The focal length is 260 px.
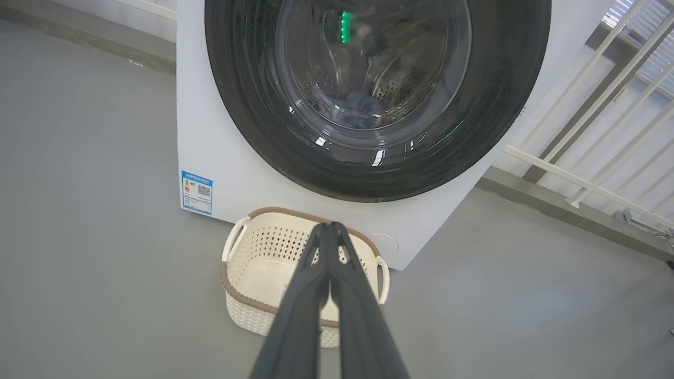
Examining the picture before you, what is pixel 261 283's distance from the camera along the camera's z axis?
53.8 centimetres

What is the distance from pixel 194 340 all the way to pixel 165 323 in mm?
58

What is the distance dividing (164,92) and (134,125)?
10.43 inches

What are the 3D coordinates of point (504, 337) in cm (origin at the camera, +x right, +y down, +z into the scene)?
(44.1, 39.3, 64.8)

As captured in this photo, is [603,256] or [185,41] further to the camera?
[603,256]

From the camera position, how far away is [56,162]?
1.942 feet

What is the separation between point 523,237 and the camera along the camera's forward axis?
111.5 centimetres

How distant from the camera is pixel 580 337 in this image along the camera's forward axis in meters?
0.73

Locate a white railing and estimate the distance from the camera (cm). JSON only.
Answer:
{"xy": [575, 129], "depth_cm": 125.2}

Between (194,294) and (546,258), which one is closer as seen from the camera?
(194,294)

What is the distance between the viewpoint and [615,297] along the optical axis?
98.2cm

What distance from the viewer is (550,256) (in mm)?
1063

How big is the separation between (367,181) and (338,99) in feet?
0.52

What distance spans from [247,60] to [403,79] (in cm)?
25.4

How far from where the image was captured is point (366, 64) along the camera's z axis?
1.409 feet

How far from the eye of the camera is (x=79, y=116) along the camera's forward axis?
74.0 centimetres

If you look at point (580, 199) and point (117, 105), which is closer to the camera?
point (117, 105)

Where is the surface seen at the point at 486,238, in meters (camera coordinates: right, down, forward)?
(0.599, 0.209, 1.005)
